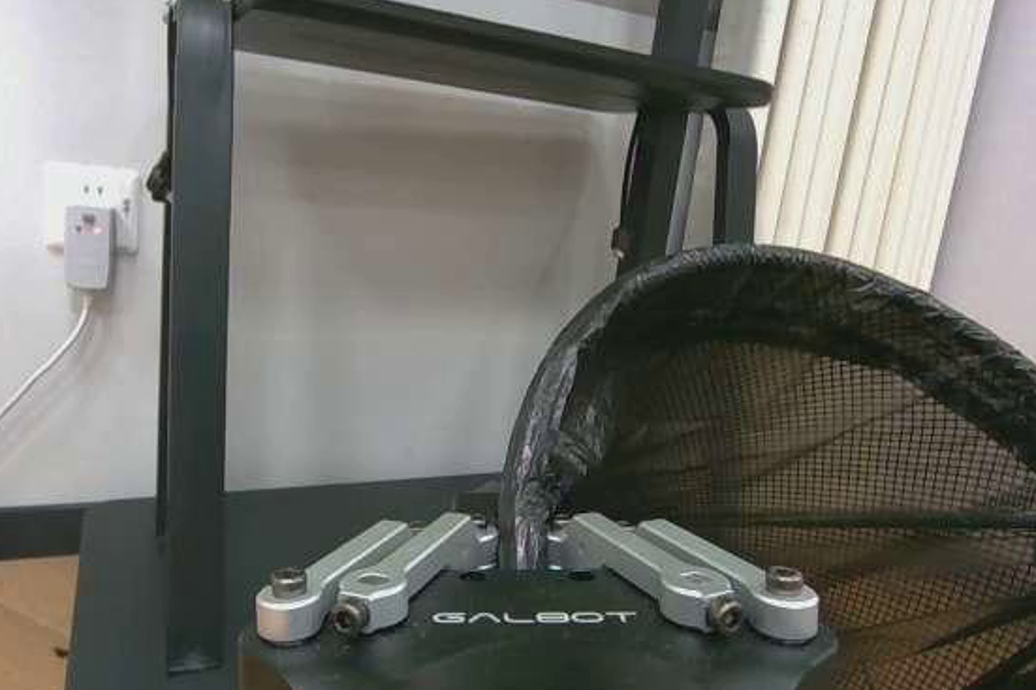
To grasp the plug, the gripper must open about 5cm.
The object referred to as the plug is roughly 8cm long.
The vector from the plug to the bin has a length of 68cm.
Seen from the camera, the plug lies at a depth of 73cm.
